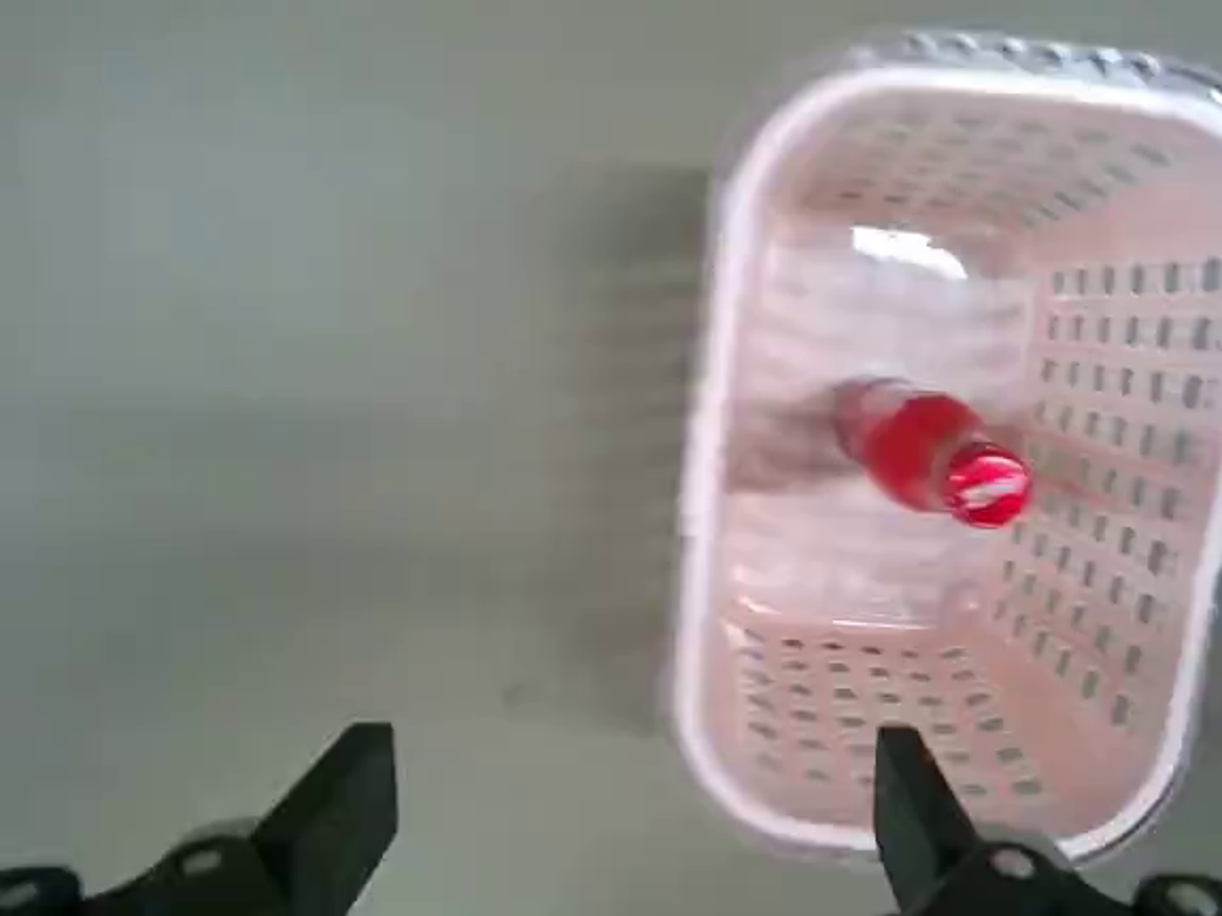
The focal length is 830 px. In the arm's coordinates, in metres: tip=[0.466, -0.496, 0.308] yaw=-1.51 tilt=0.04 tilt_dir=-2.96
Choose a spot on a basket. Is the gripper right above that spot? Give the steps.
Basket: pixel (706, 568)
Going straight down, the gripper lands at: (675, 466)
Gap right in the image ≈ 0.015 m
Gap up in the image ≈ -0.010 m
Image right, in the arm's axes = (cos(yaw), sin(yaw)) = (cos(-1.51), sin(-1.51)) = (0.061, -0.998)
Image up, in the arm's axes = (-sin(yaw), cos(yaw)) = (0.998, 0.061)
Move = gap right × image right + gap up × image up = 0.015 × (0.061, -0.998) + (-0.010) × (0.998, 0.061) = (-0.009, -0.016) m
New position = tip + move = (0.466, -0.496) + (-0.009, -0.016) = (0.457, -0.512) m
Distance to move = √((-0.009)² + (-0.016)²) = 0.018 m
Lined up (within 0.02 m)? 0.018 < 0.02, so yes
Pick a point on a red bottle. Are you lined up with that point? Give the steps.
Red bottle: pixel (929, 449)
Going straight down, the gripper lands at: (675, 466)
Gap right in the image ≈ 0.097 m
Gap up in the image ≈ 0.032 m
Image right, in the arm's axes = (cos(yaw), sin(yaw)) = (cos(-1.51), sin(-1.51)) = (0.061, -0.998)
Image up, in the arm's axes = (-sin(yaw), cos(yaw)) = (0.998, 0.061)
Move = gap right × image right + gap up × image up = 0.097 × (0.061, -0.998) + 0.032 × (0.998, 0.061) = (0.038, -0.095) m
New position = tip + move = (0.466, -0.496) + (0.038, -0.095) = (0.504, -0.591) m
Distance to move = √(0.038² + (-0.095)²) = 0.102 m
Lined up (within 0.02 m)? 0.102 ≥ 0.02, so no
